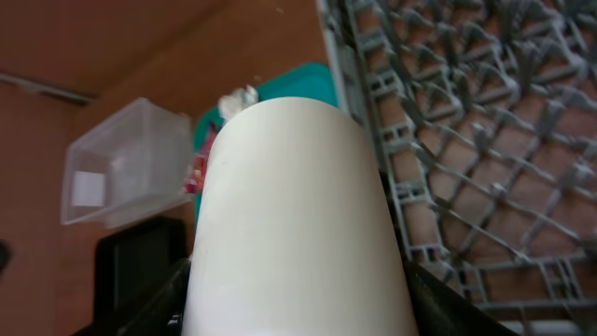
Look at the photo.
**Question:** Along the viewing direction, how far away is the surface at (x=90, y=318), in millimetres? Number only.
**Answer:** 716

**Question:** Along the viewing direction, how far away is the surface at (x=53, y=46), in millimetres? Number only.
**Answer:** 721

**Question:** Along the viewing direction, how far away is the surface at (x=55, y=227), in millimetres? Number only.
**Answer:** 898

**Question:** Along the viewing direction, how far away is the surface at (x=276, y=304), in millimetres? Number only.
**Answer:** 62

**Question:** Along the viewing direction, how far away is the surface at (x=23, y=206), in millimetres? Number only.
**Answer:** 850

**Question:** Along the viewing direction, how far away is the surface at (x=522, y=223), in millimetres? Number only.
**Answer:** 284

